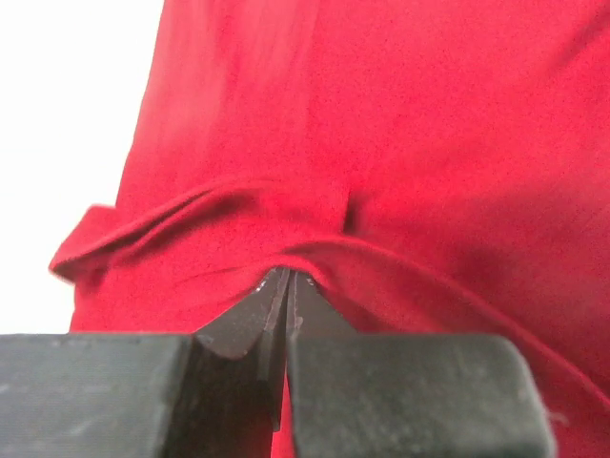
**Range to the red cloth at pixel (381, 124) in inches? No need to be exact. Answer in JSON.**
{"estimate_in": 6}

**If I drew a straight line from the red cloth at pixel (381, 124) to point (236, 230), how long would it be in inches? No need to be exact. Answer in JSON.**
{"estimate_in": 3}

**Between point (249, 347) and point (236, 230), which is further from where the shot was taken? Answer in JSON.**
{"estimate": "point (236, 230)"}

